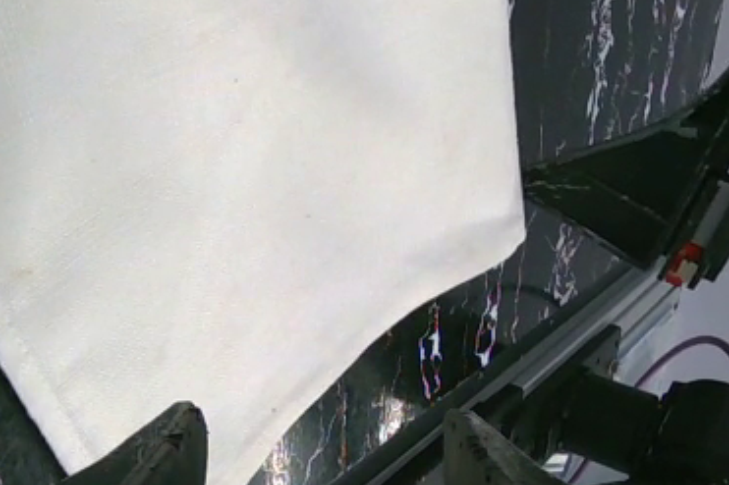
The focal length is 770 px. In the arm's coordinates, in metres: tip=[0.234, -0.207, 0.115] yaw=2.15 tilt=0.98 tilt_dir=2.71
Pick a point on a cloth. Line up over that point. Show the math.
Cloth: at (181, 89)
Spot straight below the gripper: (31, 294)
Error right in the image ≈ 0.055 m
Error up in the image ≈ 0.050 m
Image right, in the arm's axes = (cos(yaw), sin(yaw)) = (cos(2.15), sin(2.15)) = (-0.547, 0.837)
Image up, in the arm's axes = (-sin(yaw), cos(yaw)) = (-0.837, -0.547)
Move = error right * image right + error up * image up = 0.055 * (-0.547, 0.837) + 0.050 * (-0.837, -0.547) = (-0.072, 0.019) m
Goal = tip + move = (0.234, -0.207) + (-0.072, 0.019) = (0.162, -0.188) m
Distance to move = sqrt((-0.072)^2 + 0.019^2) = 0.074 m
Already lined up (within 0.02 m)? 0.074 >= 0.02, so no
